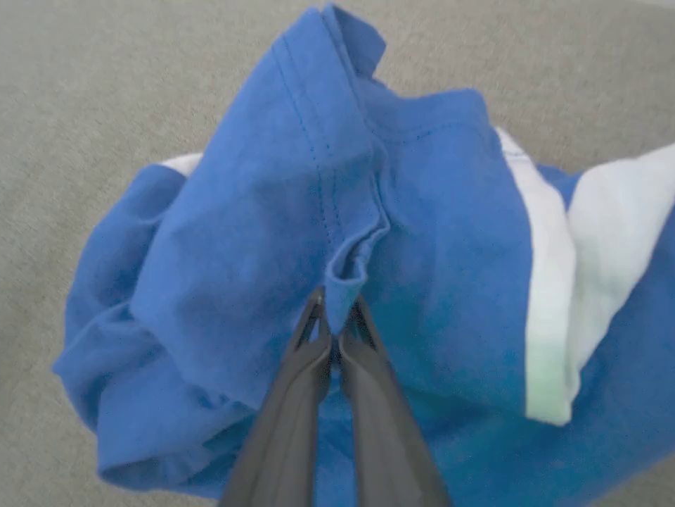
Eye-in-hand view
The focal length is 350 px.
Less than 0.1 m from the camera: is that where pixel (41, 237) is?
nope

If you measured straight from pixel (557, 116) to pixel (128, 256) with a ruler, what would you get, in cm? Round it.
Roughly 23 cm.

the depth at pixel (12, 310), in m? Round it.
Estimated at 0.18 m.

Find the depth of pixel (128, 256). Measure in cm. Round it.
Roughly 12 cm.

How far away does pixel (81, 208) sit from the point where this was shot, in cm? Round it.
That's 20 cm.

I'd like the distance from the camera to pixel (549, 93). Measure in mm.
About 203 mm.

